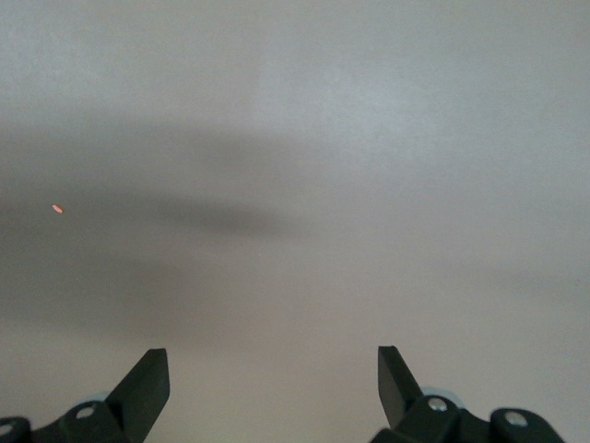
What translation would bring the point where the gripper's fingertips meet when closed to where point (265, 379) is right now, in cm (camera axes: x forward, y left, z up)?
(36.3, 3.7, -17.3)

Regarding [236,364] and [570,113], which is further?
[236,364]

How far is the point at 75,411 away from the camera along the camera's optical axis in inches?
4.03

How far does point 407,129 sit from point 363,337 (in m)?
0.287

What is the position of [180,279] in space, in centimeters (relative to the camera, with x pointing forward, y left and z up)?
(48.4, 15.9, -7.6)

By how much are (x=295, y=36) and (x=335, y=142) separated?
126 millimetres

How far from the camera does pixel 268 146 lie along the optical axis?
0.433 m

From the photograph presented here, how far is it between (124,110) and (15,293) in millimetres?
307

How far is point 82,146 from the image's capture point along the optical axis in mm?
436

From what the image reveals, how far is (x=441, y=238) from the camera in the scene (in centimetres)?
46.2

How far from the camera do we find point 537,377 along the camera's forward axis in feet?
1.703

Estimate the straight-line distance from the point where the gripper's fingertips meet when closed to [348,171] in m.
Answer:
0.311

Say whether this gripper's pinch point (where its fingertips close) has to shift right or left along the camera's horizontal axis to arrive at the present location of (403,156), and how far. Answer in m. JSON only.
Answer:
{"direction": "right", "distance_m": 0.140}

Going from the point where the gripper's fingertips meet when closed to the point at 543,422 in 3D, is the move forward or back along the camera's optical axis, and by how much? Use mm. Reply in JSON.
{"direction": "back", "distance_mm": 68}

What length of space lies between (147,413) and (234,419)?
1.584 feet

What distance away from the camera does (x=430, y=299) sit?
48.7 cm

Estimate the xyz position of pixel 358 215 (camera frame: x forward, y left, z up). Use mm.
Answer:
(456, -77, 10)

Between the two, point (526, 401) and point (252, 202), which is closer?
point (252, 202)

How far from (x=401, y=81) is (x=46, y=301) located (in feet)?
1.812

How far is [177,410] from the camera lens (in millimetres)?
545

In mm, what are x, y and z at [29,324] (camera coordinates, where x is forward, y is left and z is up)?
(506, 385, -145)

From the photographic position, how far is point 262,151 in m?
0.435

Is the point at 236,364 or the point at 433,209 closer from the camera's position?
the point at 433,209

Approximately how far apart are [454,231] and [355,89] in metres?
0.218

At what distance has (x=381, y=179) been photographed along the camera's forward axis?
0.442 meters
